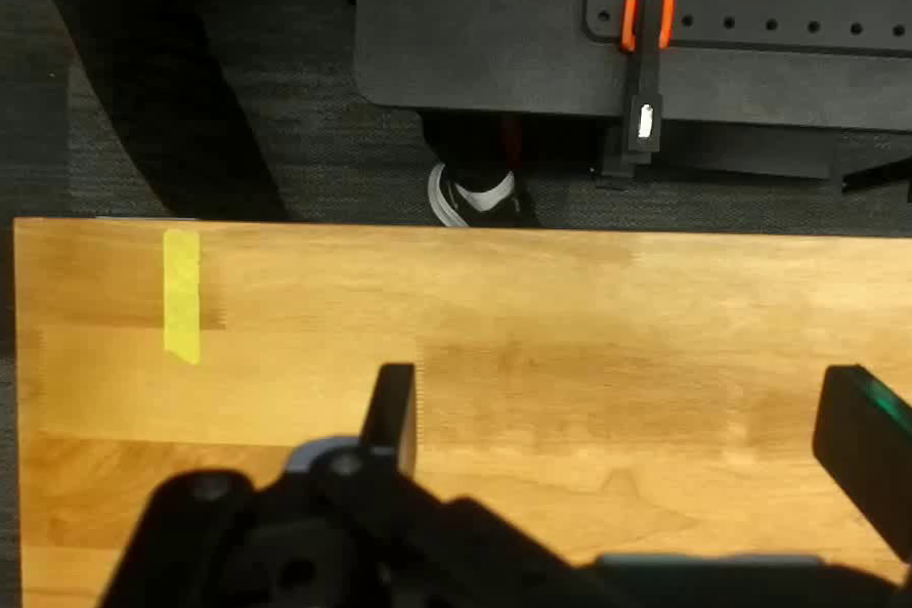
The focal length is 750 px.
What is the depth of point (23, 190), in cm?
132.8
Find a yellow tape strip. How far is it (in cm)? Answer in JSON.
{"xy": [181, 295], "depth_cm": 51.0}
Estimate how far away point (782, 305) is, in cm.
49.0
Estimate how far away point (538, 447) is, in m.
0.50
